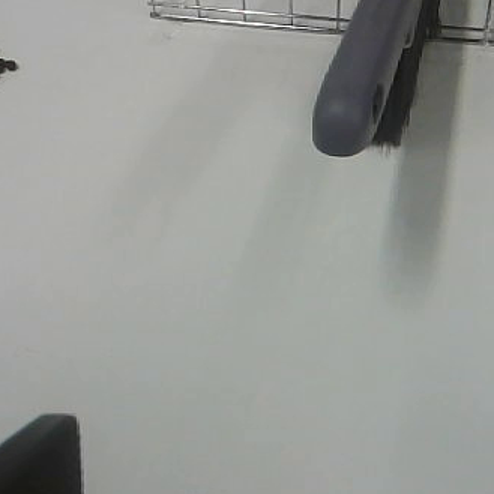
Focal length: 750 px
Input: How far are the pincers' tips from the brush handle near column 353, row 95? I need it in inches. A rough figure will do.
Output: approx. 9 inches
